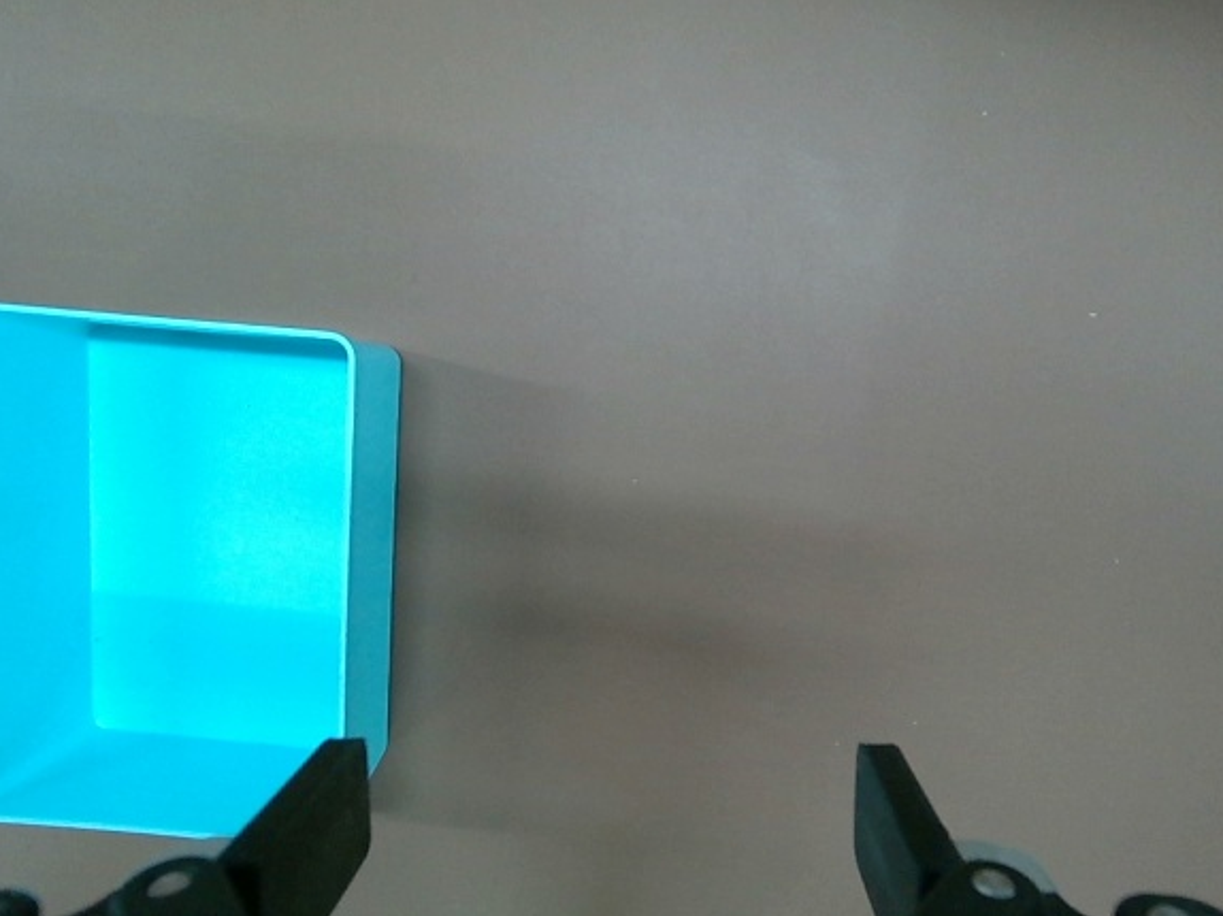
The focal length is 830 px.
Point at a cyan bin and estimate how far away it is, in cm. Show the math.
Position in the image: (188, 476)
Edge pixels: (172, 834), (190, 323)
Span in pixels = sqrt((190 - 172)^2 + (834 - 323)^2) = 511 px
Actual span ≈ 33.4 cm
Distance = focal length * actual span / span in pixels = 830 * 33.4 / 511 = 54.3 cm
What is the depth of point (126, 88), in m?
0.55
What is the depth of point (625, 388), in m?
0.57
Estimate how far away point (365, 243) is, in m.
0.56
